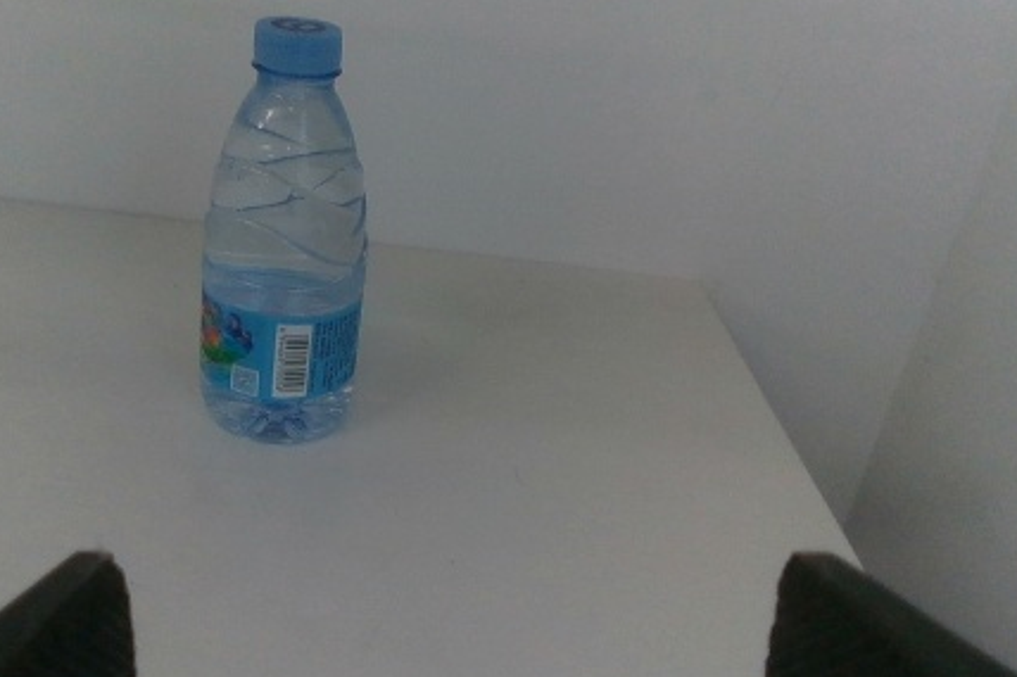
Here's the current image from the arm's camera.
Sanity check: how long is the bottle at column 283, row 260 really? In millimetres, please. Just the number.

170

